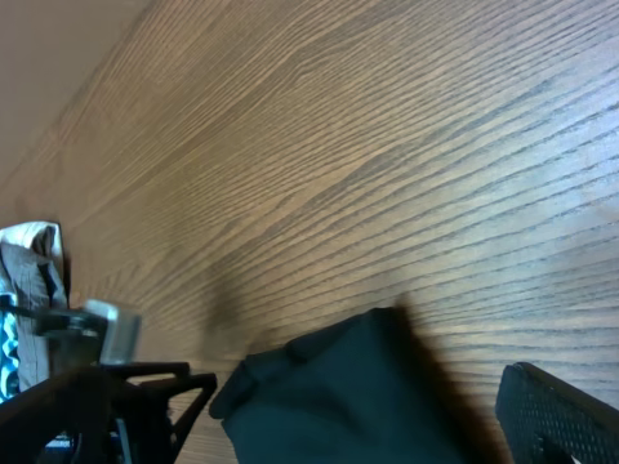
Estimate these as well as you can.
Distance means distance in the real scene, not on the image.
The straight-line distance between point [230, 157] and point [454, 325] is 23.7 cm.
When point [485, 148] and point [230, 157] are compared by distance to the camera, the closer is point [485, 148].
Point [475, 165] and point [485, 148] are 1.1 cm apart.
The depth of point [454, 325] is 26.4 cm.
